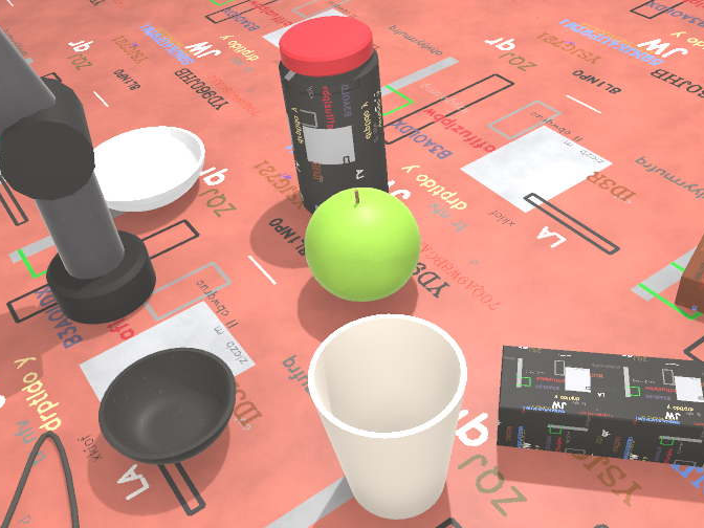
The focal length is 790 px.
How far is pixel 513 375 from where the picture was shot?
0.468 m

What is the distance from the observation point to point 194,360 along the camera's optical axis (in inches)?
20.51

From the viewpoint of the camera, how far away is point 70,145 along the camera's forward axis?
493 mm

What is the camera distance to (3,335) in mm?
588

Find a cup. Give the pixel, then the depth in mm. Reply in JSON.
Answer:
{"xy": [390, 396], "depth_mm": 466}

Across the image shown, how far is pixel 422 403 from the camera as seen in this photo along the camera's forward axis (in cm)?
46.0

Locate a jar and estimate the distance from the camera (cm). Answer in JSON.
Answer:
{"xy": [333, 107], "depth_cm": 57.0}

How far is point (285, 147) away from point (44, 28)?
1.479 ft

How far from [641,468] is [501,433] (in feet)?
0.267

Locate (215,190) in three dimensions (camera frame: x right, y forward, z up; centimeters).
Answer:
(-12.1, 69.9, 6.6)

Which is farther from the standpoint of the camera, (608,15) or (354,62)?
(608,15)

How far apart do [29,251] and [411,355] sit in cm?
37.7

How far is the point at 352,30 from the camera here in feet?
1.882

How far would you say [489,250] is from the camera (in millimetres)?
606

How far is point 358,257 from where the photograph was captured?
527 mm

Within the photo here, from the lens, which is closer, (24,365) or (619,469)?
(619,469)

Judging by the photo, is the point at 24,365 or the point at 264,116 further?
the point at 264,116

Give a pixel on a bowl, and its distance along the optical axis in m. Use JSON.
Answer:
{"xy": [148, 167], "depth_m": 0.727}

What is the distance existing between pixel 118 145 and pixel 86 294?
20.8 centimetres

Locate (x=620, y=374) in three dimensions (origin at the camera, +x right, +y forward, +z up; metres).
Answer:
(0.156, 0.461, -0.064)
